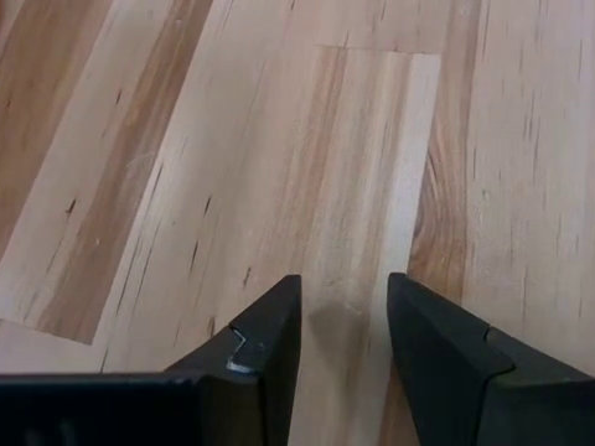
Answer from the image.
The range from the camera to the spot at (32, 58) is 153mm.
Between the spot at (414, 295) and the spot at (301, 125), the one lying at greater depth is the spot at (301, 125).
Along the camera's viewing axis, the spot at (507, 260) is 93mm out.
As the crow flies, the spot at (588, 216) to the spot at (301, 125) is 78mm.
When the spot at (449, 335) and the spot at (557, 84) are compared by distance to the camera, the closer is the spot at (449, 335).
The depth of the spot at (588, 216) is 91mm.
